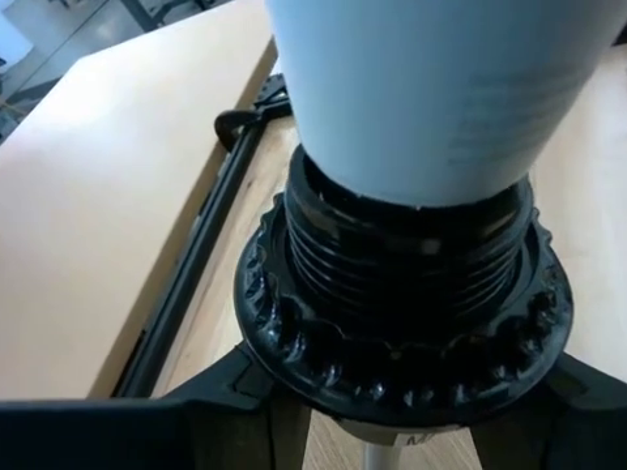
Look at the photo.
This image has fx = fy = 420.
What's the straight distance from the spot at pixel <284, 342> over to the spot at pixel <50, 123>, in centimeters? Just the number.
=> 115.3
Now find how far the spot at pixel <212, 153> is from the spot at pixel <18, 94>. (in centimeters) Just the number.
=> 398.4
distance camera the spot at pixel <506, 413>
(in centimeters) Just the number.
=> 6.5
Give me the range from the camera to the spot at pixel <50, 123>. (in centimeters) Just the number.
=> 101.6
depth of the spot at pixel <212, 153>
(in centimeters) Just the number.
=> 61.4
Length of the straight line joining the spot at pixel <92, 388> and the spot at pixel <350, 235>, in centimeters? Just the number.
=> 46.4
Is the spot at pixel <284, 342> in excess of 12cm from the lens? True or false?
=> False
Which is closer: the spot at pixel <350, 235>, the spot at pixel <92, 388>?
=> spot at pixel <350, 235>
